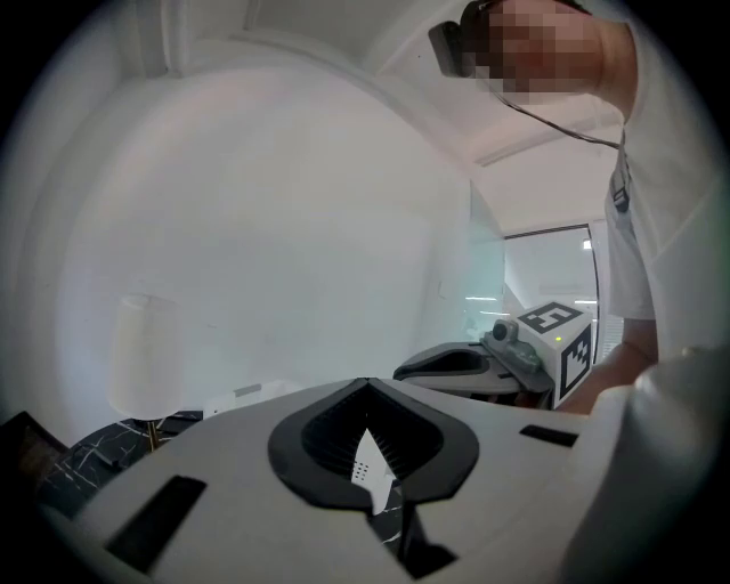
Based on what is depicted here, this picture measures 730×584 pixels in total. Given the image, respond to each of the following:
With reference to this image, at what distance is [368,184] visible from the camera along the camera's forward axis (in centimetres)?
73.6

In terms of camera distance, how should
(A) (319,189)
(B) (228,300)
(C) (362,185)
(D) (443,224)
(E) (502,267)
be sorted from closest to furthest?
(B) (228,300), (A) (319,189), (C) (362,185), (D) (443,224), (E) (502,267)

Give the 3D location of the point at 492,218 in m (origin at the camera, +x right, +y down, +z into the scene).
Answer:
(1.140, -0.674, 1.267)

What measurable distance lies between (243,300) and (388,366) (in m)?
0.666

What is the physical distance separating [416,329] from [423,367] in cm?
76.0

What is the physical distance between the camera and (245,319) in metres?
0.494

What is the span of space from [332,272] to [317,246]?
0.111m

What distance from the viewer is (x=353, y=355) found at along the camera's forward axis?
27.01 inches

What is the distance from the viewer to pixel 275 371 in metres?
0.532

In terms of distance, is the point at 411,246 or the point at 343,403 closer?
the point at 343,403

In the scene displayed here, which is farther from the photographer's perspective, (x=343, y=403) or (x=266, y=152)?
(x=266, y=152)

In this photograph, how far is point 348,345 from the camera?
67.8 cm

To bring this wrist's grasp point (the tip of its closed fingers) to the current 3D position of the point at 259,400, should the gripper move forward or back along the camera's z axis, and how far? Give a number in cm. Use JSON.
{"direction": "forward", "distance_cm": 24.5}

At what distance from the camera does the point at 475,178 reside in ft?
5.685

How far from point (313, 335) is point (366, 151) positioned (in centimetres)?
91.6

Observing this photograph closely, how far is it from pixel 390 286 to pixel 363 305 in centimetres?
16.6

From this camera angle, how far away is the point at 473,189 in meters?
1.052

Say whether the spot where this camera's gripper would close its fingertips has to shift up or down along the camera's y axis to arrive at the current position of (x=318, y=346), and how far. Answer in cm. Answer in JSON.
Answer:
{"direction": "down", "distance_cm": 14.5}

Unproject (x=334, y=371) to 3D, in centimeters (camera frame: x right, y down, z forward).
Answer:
(-12.1, 31.1, 64.5)

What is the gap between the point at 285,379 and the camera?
54.8cm

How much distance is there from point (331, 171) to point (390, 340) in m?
0.805

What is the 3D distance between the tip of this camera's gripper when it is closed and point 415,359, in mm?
70

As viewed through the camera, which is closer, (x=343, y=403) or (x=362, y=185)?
(x=343, y=403)

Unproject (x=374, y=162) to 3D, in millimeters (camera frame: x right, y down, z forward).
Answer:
(49, -670, 755)

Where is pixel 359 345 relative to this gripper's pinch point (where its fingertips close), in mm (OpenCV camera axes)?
(-30, 164, 594)

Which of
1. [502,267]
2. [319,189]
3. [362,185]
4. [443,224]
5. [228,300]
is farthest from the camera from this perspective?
[502,267]

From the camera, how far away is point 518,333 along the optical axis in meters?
0.136
